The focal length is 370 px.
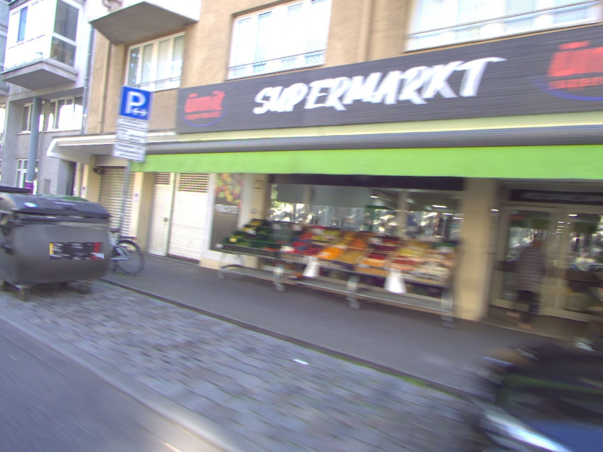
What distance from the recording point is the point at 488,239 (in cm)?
628

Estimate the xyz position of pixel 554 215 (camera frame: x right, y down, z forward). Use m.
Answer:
(4.93, -0.20, 6.95)

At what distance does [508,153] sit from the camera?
398cm

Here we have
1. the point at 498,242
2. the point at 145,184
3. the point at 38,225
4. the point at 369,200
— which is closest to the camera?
the point at 38,225

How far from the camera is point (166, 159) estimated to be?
7498 millimetres

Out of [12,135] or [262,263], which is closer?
[262,263]

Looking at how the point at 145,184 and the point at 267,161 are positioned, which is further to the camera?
the point at 145,184

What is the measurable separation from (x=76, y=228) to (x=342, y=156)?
13.5 feet

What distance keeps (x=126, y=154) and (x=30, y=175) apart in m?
12.3

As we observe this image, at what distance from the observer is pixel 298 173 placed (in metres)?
5.59

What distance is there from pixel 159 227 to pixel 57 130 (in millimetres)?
9081

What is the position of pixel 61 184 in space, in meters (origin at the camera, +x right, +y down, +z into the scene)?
(-10.04, -1.67, 16.40)

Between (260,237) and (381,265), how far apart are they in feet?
9.89

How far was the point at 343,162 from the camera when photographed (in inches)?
203

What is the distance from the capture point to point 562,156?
3669 millimetres

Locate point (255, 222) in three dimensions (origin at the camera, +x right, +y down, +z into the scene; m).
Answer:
(-1.09, -0.09, 9.03)

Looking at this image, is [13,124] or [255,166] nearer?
[255,166]

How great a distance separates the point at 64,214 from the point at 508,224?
802 centimetres

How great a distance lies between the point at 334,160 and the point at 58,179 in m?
15.4

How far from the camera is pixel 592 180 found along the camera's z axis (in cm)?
350

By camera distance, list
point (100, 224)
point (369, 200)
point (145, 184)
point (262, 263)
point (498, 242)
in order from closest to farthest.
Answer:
point (100, 224) < point (498, 242) < point (262, 263) < point (145, 184) < point (369, 200)

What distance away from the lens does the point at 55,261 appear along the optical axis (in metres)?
5.65

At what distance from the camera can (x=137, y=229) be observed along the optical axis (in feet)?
39.3
